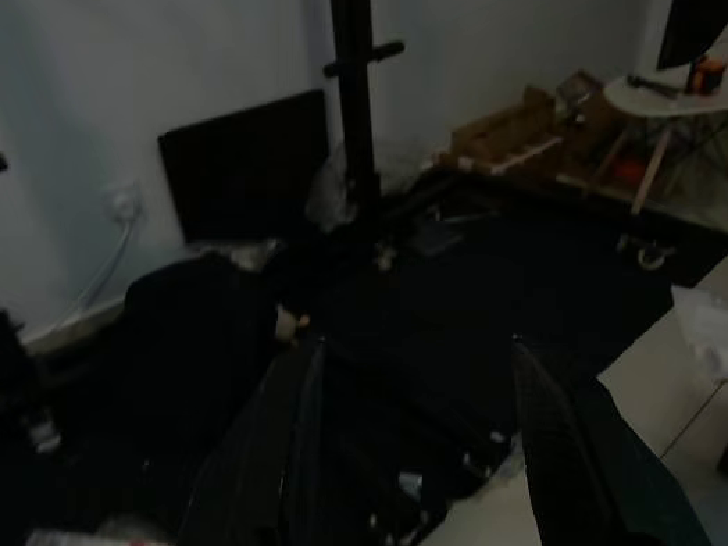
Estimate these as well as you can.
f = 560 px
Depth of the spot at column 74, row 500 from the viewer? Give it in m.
About 0.917 meters.
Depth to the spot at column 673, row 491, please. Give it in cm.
About 7.3 centimeters.
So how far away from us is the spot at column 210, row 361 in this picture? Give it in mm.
About 954 millimeters.
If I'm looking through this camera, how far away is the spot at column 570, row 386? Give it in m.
About 0.087 meters.
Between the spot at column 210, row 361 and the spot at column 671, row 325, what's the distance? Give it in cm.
About 99.0 centimeters.
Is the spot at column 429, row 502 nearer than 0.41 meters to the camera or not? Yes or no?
No.
